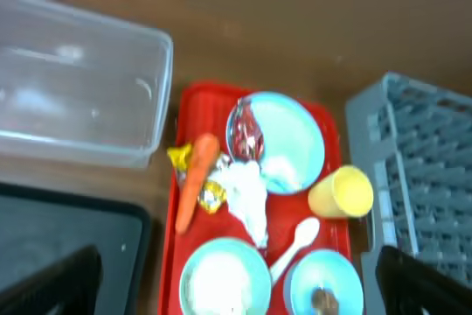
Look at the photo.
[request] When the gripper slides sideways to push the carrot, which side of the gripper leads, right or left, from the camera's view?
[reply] left
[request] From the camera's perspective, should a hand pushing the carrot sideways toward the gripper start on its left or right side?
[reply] left
